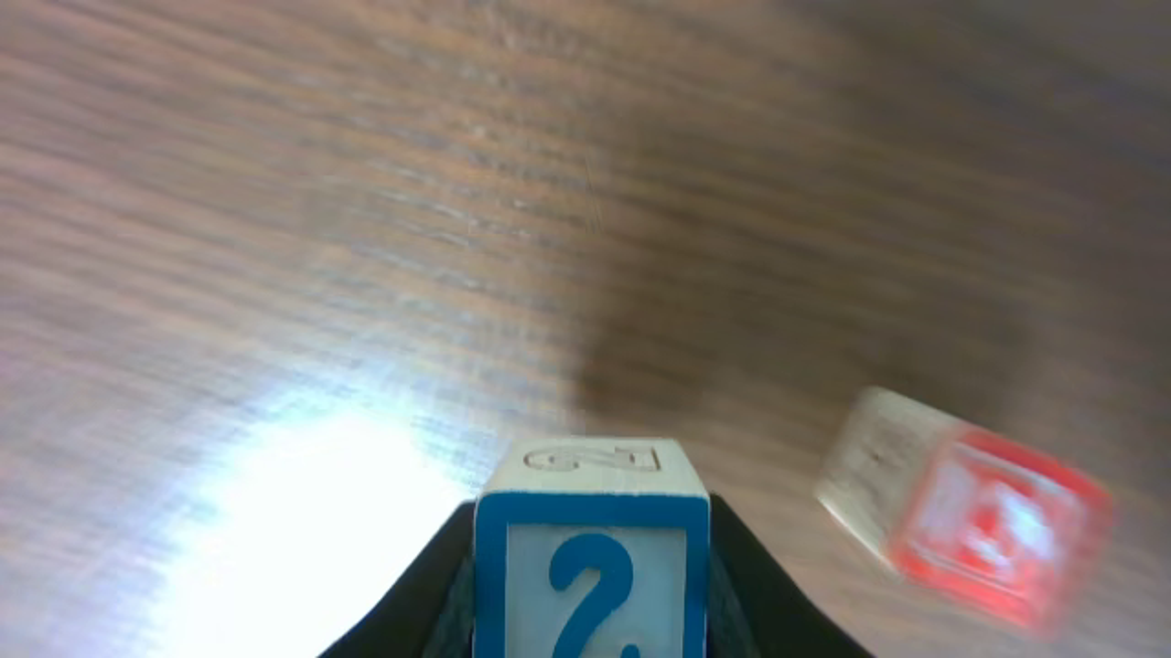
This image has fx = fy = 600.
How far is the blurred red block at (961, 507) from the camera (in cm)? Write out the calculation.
Real span ~ 3.0 cm
Opposite edges: (927, 586), (994, 433)
Span in pixels = sqrt((994 - 927)**2 + (586 - 433)**2) = 167 px
Distance from the camera = focal length * real span / span in pixels = 600 * 3.0 / 167 = 10.8 cm
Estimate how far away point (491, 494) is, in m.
0.08
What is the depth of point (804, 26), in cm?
12.6
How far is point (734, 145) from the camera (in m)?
0.13
